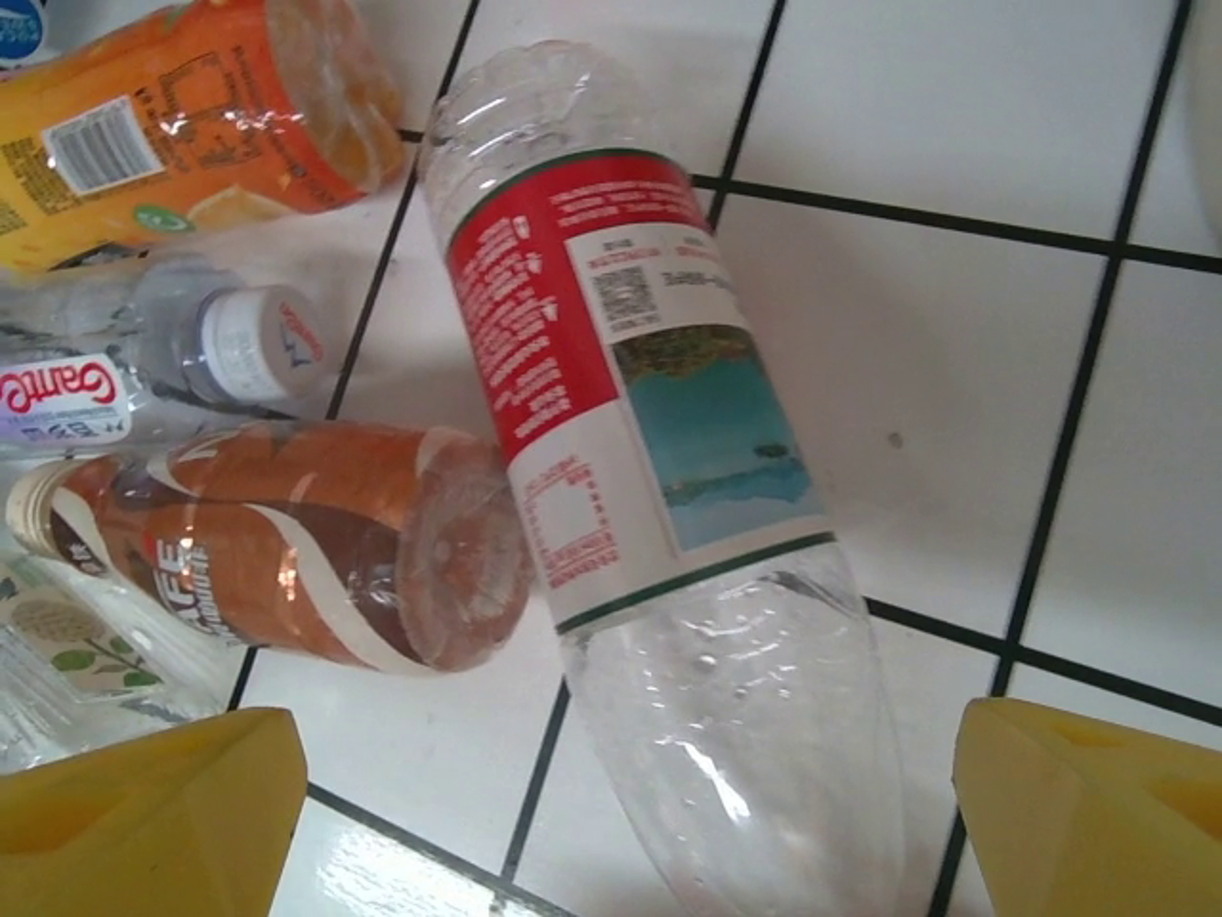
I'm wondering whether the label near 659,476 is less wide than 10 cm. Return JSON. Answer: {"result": true}
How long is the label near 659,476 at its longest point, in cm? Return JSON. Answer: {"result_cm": 8.9}
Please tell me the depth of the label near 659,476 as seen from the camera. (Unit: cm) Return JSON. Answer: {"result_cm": 13.9}
